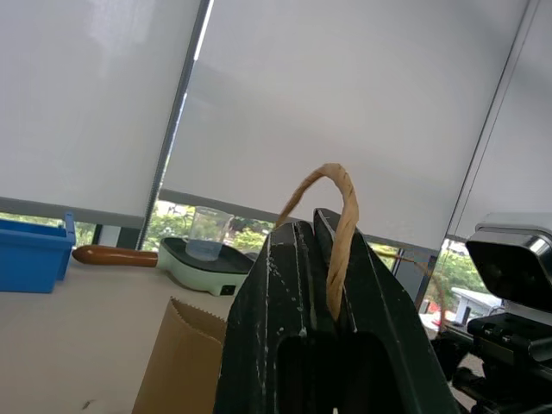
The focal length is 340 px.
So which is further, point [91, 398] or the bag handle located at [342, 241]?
Point [91, 398].

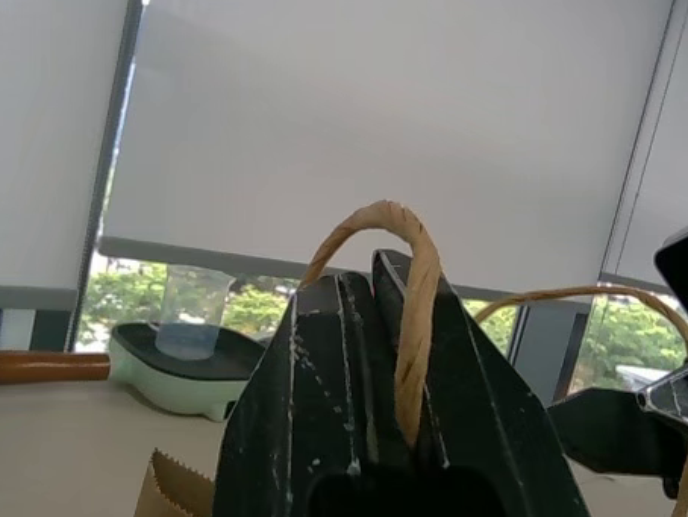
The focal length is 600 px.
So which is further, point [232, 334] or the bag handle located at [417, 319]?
Point [232, 334].

